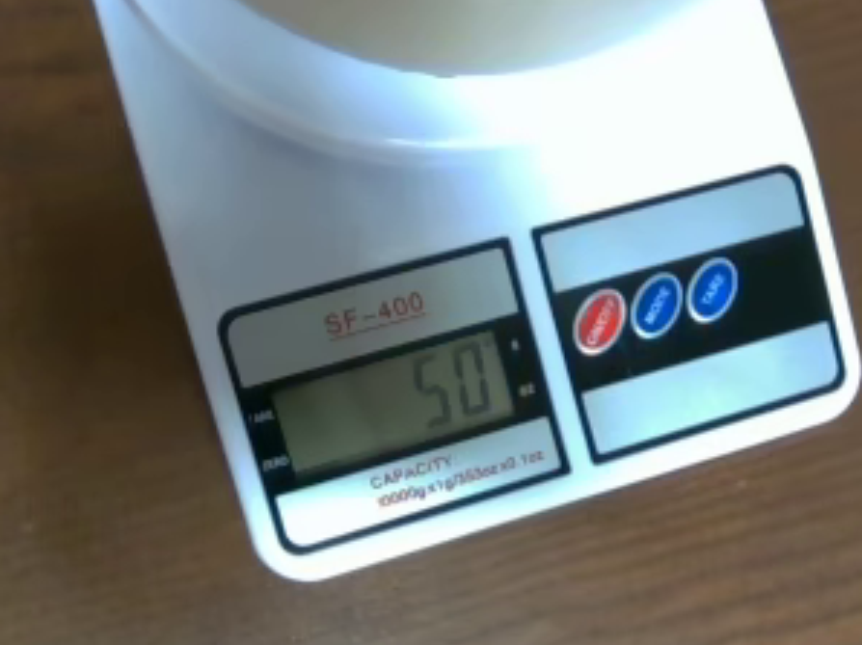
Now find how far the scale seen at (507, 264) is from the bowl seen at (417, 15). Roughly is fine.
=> About 8 centimetres
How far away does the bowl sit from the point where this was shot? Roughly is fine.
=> About 14 centimetres
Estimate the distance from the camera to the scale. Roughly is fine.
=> About 21 centimetres
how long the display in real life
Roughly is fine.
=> About 5 centimetres
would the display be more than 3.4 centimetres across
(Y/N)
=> N
